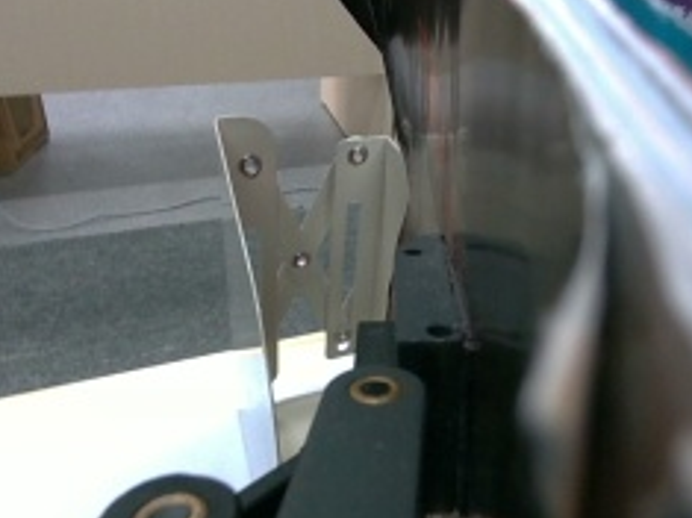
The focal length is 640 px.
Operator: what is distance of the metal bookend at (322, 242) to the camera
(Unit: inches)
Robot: Approximately 12.1 in.
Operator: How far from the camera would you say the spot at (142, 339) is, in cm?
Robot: Approximately 129.6 cm.
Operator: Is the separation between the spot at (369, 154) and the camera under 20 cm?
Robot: No.
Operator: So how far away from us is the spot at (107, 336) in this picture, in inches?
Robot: Approximately 51.0 in.
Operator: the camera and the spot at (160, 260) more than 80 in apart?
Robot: No.
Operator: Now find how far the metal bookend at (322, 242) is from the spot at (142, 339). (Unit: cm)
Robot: Approximately 107.3 cm.
